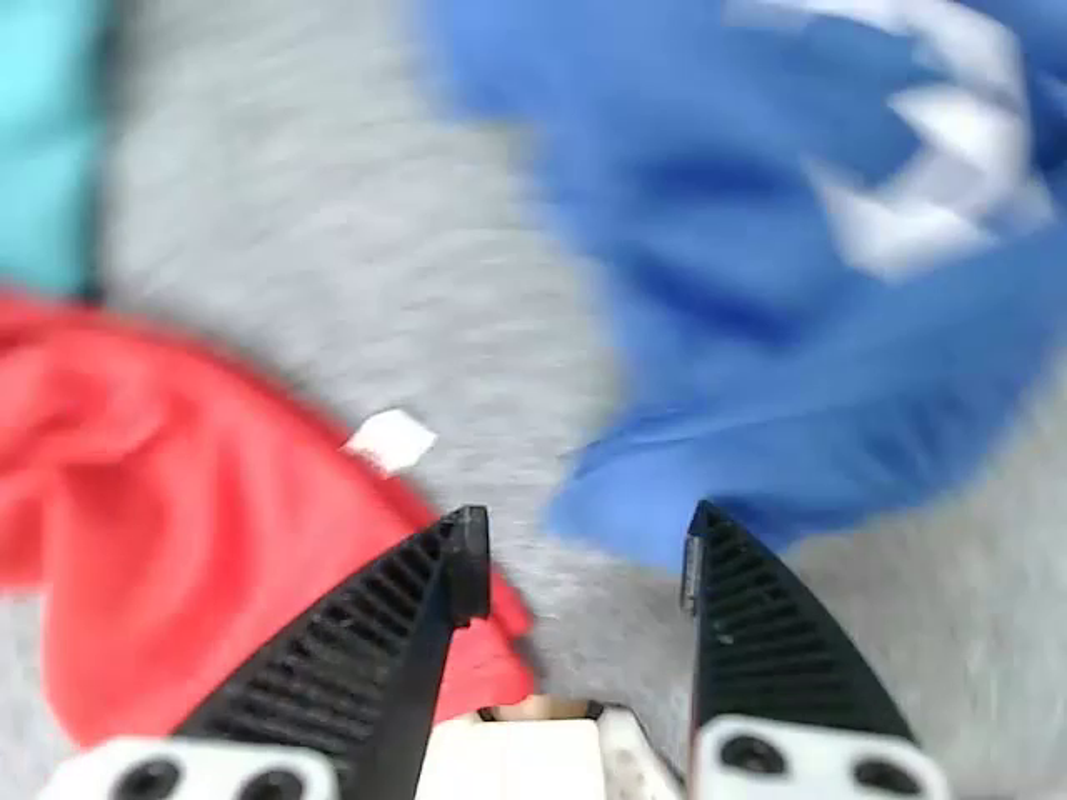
Prompt: What's the actual width across the small white tag in m? Digits only.
Response: 0.020

Prompt: What's the distance from my viewpoint to the red shirt located at (152,502) in m? Digits only.
Response: 0.230

Prompt: I'd like to know the distance between the red shirt located at (152,502) and the teal shirt located at (42,135). [m] Digits only.
Response: 0.106

